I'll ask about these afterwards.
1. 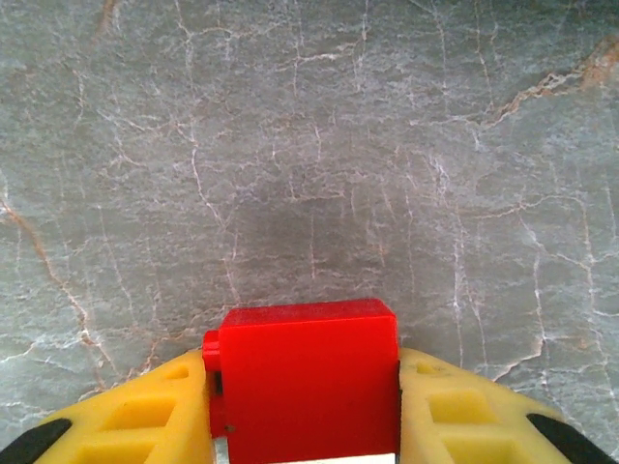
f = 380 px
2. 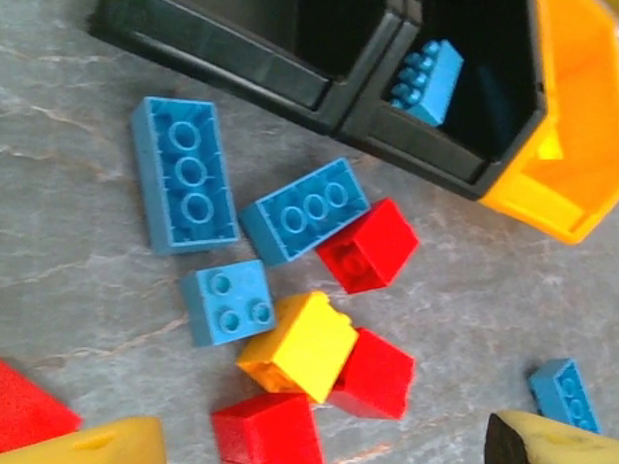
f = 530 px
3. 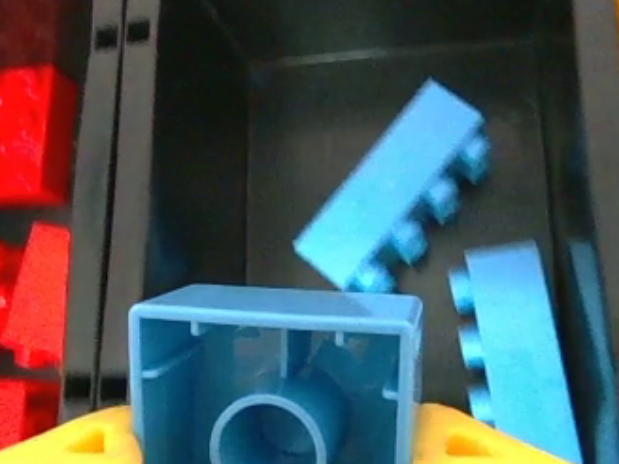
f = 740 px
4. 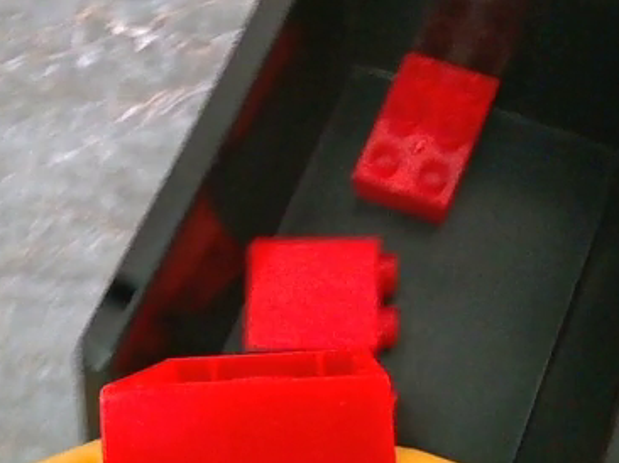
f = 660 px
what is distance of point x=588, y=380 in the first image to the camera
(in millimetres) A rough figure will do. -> The distance between the lens and point x=588, y=380 in the first image is 100 mm.
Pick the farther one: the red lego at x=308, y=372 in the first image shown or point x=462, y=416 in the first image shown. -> Of the red lego at x=308, y=372 in the first image shown and point x=462, y=416 in the first image shown, the one farther from the camera is the red lego at x=308, y=372 in the first image shown.
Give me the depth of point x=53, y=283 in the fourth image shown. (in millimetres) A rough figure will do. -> Point x=53, y=283 in the fourth image shown lies at roughly 239 mm from the camera.
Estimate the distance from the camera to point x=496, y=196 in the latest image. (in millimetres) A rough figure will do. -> In camera coordinates, point x=496, y=196 in the latest image has a depth of 227 mm.
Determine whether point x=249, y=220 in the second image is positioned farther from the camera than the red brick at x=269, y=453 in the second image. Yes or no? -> Yes
